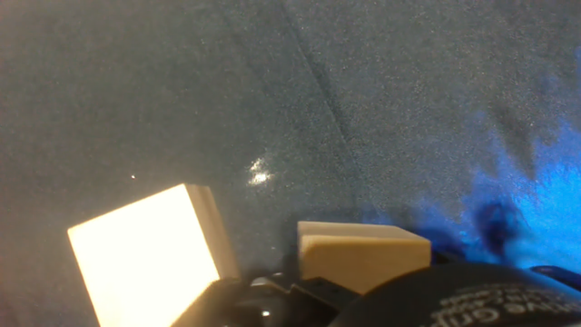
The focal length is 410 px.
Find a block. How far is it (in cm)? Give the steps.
Position in the image: (152, 249)
Opposite edges: (87, 289), (226, 234)
Size in the image = √((226 - 87)² + (289 - 234)²) = 149 px
Real size ≈ 7.4 cm
Distance from the camera = focal length · real size / size in the image = 410 · 7.4 / 149 = 20.4 cm
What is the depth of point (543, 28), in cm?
26.4
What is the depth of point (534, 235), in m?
0.252
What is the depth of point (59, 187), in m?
0.248
